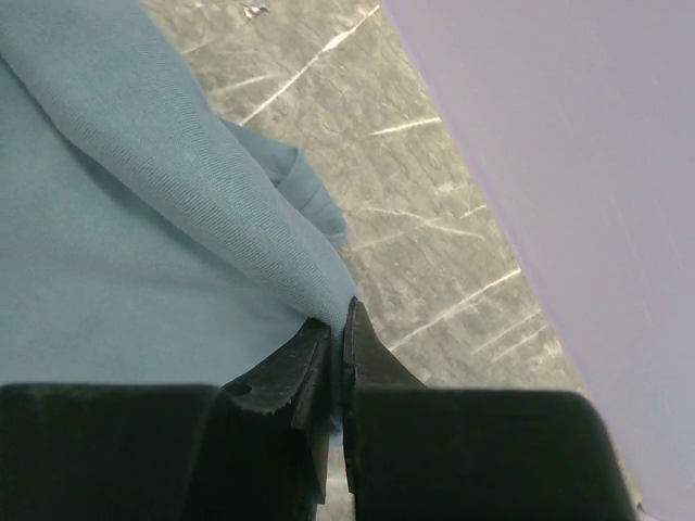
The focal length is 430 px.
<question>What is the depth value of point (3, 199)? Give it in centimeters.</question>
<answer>17 cm.</answer>
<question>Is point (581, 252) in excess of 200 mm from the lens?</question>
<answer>Yep.</answer>
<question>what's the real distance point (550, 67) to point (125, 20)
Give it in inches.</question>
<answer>9 in.</answer>
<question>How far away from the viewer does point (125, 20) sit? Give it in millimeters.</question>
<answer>140 mm.</answer>
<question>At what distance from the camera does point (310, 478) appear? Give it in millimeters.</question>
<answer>73 mm.</answer>
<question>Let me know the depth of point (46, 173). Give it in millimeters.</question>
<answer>168 mm.</answer>
